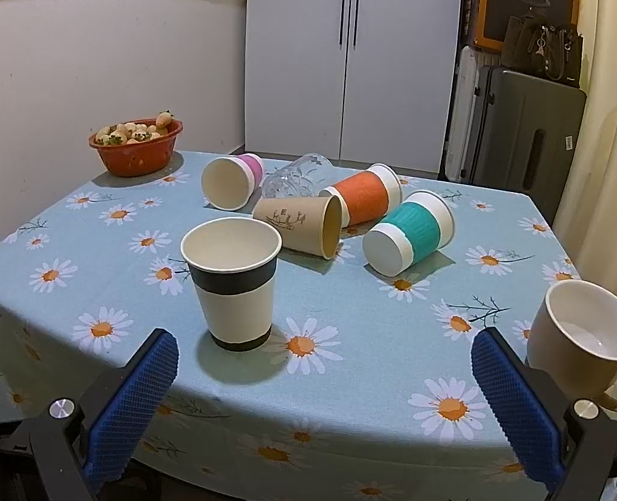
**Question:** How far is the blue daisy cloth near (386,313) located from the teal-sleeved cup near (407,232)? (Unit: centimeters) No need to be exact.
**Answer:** About 9 cm apart.

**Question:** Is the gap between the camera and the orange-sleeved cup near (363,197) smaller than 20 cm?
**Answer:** no

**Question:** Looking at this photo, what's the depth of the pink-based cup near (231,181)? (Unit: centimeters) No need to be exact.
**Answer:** I'd estimate 48 cm.

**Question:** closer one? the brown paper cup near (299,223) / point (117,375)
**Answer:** Point (117,375) sits closer.

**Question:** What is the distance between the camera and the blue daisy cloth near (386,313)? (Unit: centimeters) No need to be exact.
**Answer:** That's 34 cm.

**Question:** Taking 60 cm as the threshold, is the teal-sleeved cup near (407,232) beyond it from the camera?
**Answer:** no

